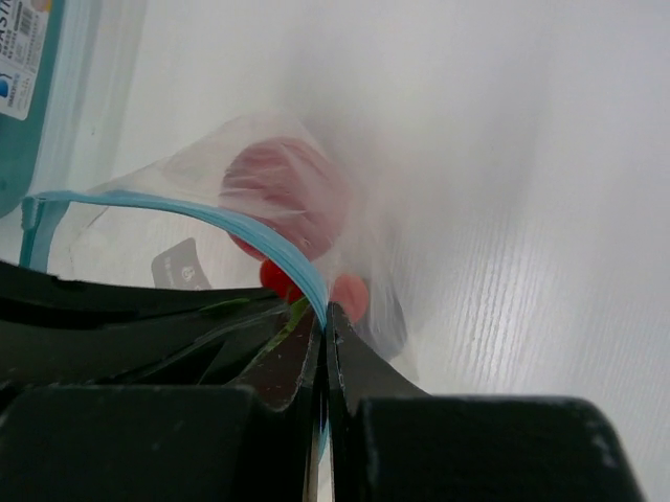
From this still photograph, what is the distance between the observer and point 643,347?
11.24 inches

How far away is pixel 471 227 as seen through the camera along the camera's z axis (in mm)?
297

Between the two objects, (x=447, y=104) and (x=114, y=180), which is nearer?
(x=447, y=104)

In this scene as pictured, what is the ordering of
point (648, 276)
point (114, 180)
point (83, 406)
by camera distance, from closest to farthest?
point (83, 406) → point (648, 276) → point (114, 180)

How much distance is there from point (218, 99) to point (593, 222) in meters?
0.291

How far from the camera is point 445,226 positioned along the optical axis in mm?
299

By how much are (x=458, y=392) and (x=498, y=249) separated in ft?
0.362

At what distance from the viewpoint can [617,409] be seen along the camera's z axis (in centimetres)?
29.0

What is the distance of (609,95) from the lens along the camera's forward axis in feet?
0.917

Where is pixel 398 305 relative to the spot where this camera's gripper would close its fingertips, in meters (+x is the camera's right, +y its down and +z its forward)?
(0.051, 0.018, 0.158)

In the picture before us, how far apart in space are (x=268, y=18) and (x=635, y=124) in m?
0.274

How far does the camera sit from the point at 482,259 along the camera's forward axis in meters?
0.297

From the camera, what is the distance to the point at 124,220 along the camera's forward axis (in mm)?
327

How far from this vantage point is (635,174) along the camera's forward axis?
28.0cm

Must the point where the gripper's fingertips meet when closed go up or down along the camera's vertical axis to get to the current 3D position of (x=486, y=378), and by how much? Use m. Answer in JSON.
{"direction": "down", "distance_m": 0.071}

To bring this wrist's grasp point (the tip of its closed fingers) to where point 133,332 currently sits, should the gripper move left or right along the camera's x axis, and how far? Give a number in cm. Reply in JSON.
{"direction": "left", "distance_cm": 5.1}

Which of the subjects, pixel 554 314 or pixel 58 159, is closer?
pixel 554 314

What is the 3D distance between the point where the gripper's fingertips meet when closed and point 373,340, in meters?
0.169

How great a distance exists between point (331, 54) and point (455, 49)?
9.0 centimetres

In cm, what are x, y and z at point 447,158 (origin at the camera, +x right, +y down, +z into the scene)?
(8.1, -7.0, 29.6)

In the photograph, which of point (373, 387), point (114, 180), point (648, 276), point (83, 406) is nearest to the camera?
point (83, 406)

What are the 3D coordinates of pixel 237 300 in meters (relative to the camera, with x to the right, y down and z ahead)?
(-0.036, 0.017, 0.151)

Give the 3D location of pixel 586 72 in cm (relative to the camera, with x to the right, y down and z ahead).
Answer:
(17.4, -12.6, 28.1)

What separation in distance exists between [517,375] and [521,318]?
0.043 metres

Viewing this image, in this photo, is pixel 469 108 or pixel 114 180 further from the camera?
pixel 114 180

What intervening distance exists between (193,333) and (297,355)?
0.047m

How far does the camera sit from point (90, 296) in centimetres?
11.3
